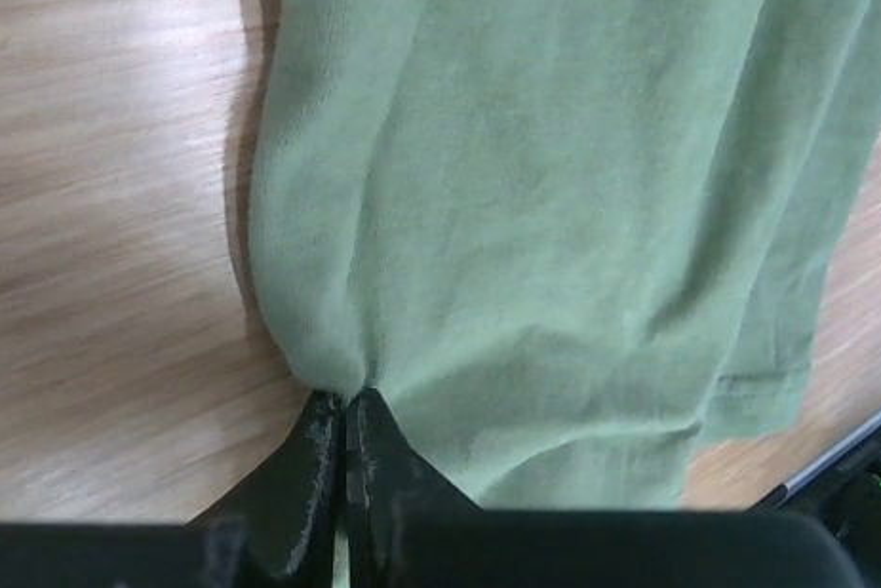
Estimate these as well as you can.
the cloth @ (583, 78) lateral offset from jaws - 4.8 cm right.
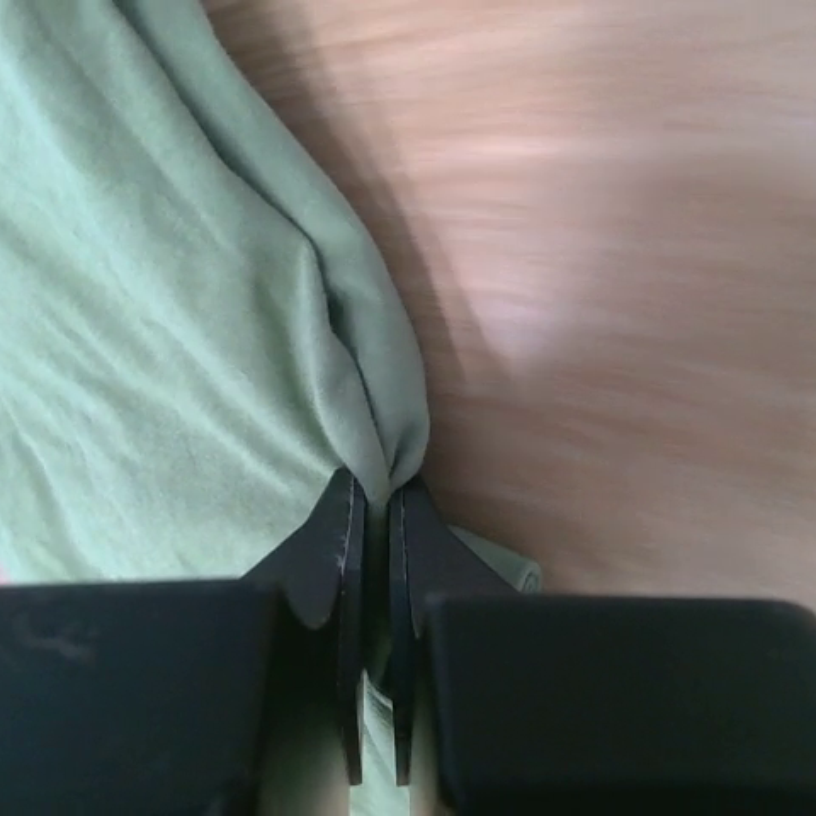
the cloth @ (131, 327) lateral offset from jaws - 6.5 cm left.
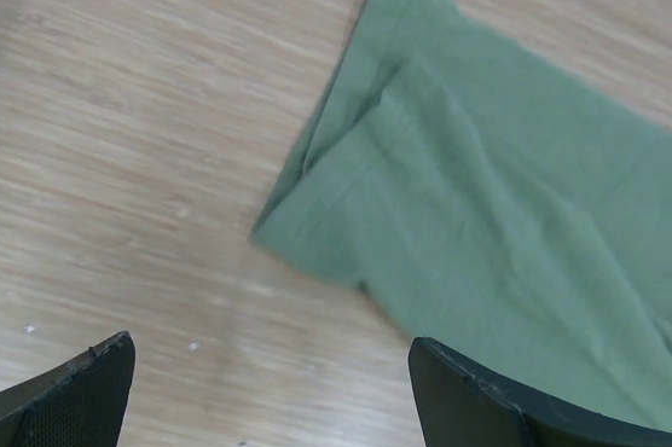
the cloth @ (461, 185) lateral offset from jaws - 11.1 cm right.
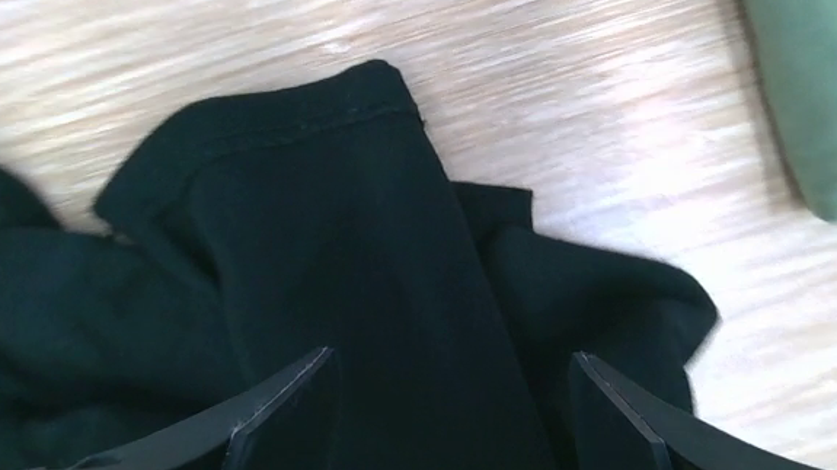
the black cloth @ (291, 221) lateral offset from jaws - 5.0 cm left.
